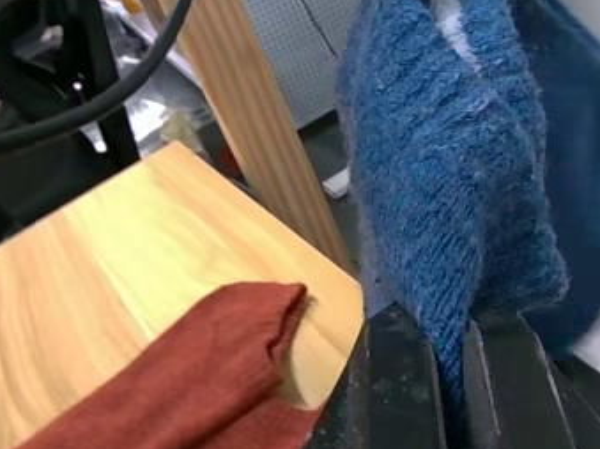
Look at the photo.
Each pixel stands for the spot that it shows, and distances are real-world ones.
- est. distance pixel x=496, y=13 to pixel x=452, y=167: 3 centimeters
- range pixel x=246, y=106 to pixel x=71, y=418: 23 centimeters
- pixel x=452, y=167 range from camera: 9 centimeters
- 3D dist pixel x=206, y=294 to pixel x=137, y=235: 12 centimeters
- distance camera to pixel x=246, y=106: 49 centimeters
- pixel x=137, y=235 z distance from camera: 52 centimeters
